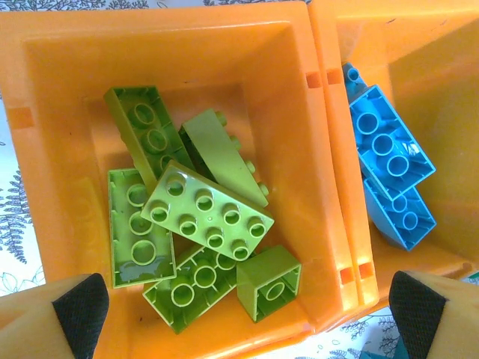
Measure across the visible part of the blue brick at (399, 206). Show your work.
Actual size ≈ 3.6 cm
Opposite edges: (374, 223), (419, 194)
Size in the image = √((419 − 374)² + (223 − 194)²) = 54 px
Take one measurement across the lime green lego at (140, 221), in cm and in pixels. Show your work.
Actual size ≈ 5.9 cm
Opposite edges: (137, 170), (144, 282)
Size in the image = √((144 − 137)² + (282 − 170)²) = 112 px
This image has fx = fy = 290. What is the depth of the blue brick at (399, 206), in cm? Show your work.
Depth = focal length × actual size / size in the image = 290 × 3.6 / 54 = 19.3 cm
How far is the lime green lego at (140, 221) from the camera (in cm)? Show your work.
Depth = focal length × actual size / size in the image = 290 × 5.9 / 112 = 15.3 cm
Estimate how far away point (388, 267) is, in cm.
19.8
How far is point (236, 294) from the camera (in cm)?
18.5
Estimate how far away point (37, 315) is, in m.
0.066
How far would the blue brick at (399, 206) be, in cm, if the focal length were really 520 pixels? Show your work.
Depth = focal length × actual size / size in the image = 520 × 3.6 / 54 = 34.7 cm
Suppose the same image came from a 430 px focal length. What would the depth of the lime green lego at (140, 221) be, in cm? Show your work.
Depth = focal length × actual size / size in the image = 430 × 5.9 / 112 = 22.7 cm
